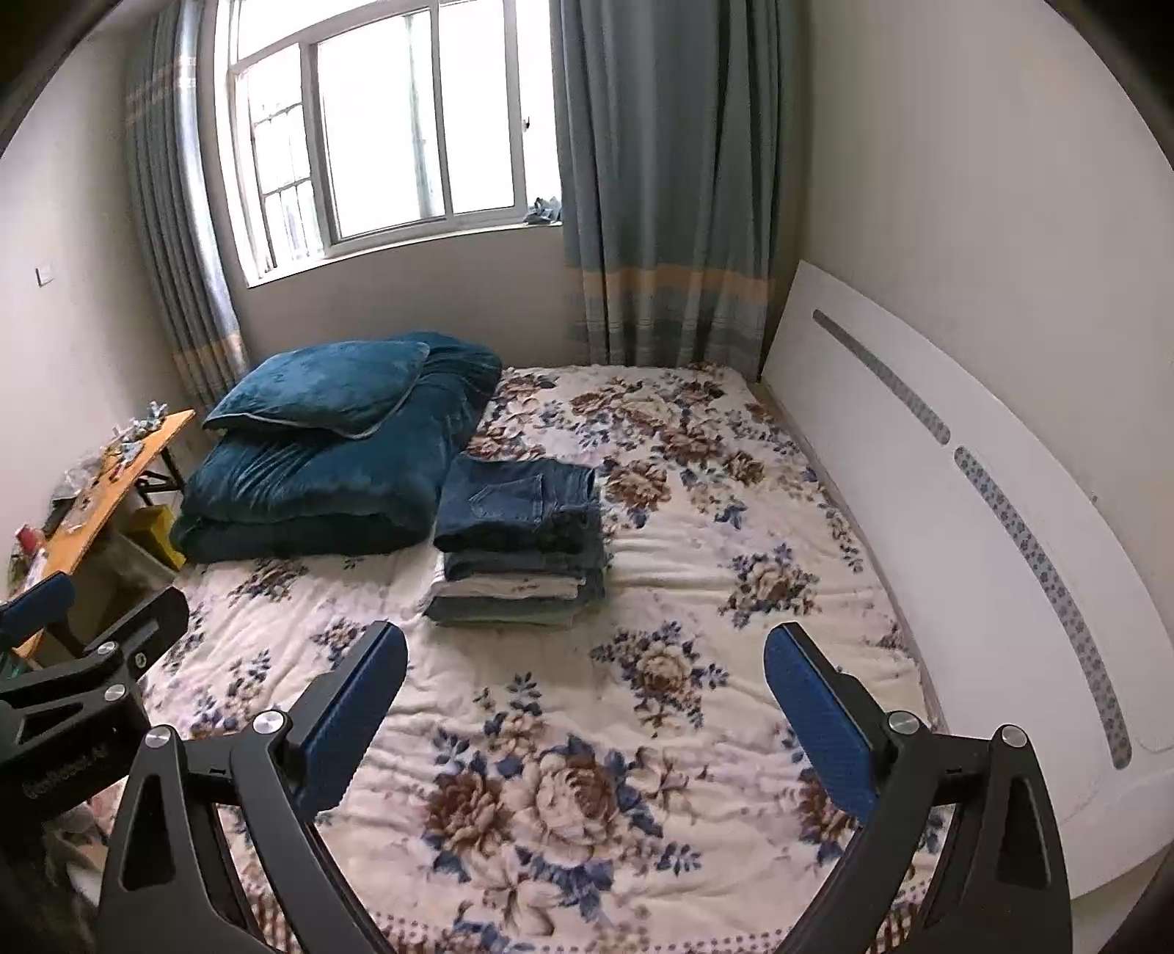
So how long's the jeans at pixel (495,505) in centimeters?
26.4 cm
